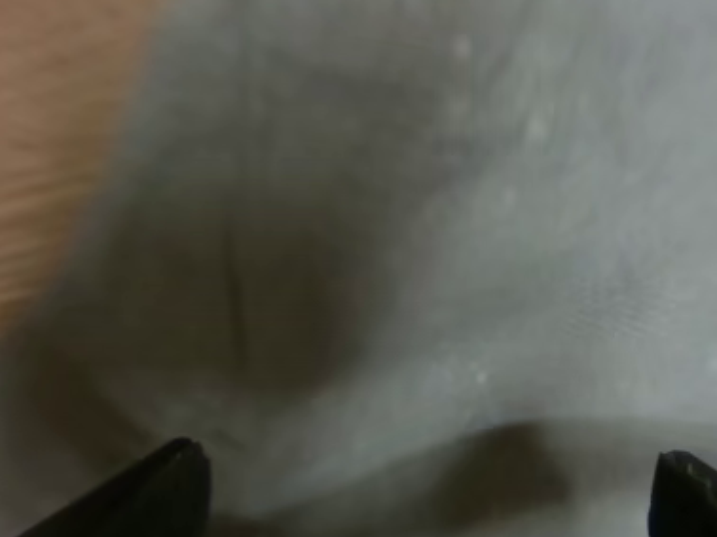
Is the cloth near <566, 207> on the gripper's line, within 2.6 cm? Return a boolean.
False
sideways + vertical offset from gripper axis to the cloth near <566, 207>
Right: 3.0 cm / up: 2.1 cm.
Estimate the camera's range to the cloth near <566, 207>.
13.8 cm.
